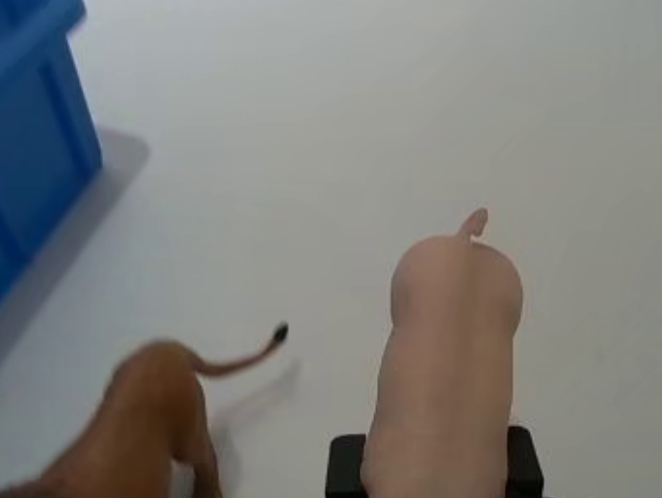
How much depth separates the pale pink four-legged doll at <444, 359> from point <335, 384> (cm)?
Answer: 8.2 cm
what is distance between point <448, 45> and the pale pink four-legged doll at <444, 359>
In cm, please.
Answer: 25.0 cm
Can you tell how far point <585, 206> is from the camera (cm)?
Answer: 29.0 cm
Not the pixel distance, the real one: how far is point <631, 301> from point <366, 31> (cm)?
Answer: 19.7 cm
Which is the far one, point <366, 31> or point <349, 144>?
Answer: point <366, 31>
what is distance of point <661, 194> to the camera
In cm, please.
Answer: 29.4 cm
Is point <448, 45> nearer to the point the photo was taken from than point <631, 301>? True or false?
Answer: false
Between point <335, 384> and point <349, 144>, how far is it (cm)?
Answer: 11.9 cm
